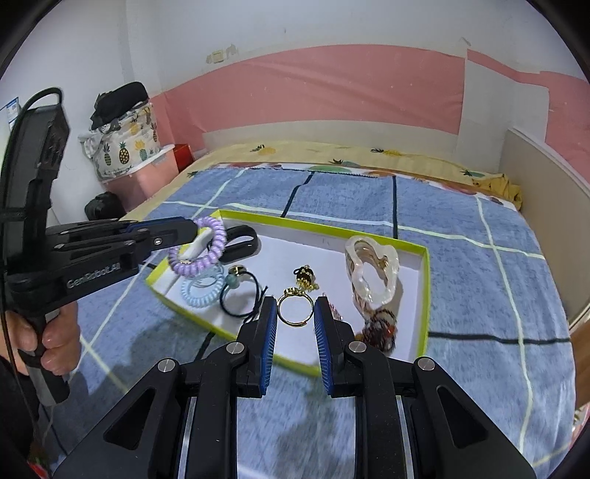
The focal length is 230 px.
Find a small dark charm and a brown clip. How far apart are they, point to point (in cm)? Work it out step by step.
Small dark charm: at (305, 276), depth ~ 22.9 cm
Brown clip: at (380, 328), depth ~ 16.7 cm
Offset in the image plane ~ 6.9 cm
Depth offset = 22.9 - 16.7 = 6.2 cm
Total distance = sqrt(offset in the image plane**2 + depth offset**2) = sqrt(6.9**2 + 6.2**2) = 9.3 cm
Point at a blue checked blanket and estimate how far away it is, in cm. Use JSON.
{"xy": [479, 295], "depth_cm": 19.0}
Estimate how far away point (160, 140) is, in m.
1.488
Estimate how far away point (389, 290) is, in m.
0.175
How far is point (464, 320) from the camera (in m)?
0.174
